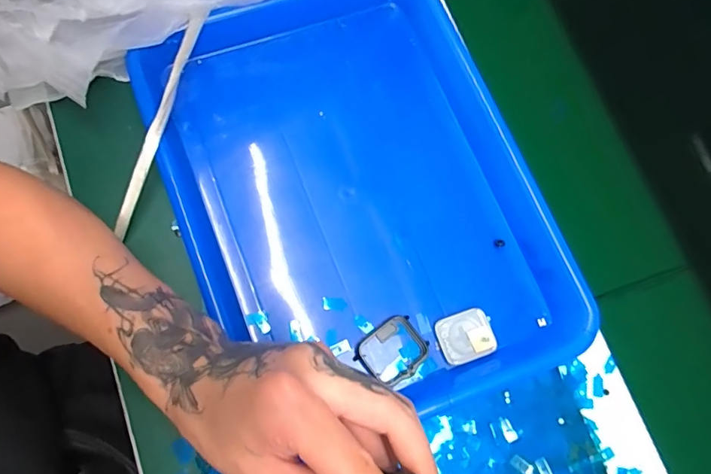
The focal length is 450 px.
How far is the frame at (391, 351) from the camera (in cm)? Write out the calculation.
Opposite edges: (367, 372), (417, 331)
Physical span ≈ 4.6 cm
Span in the image = √((417 - 367)² + (372 - 331)²) = 65 px
Distance from the camera = focal length · physical span / span in the image = 450 · 4.6 / 65 = 31.8 cm
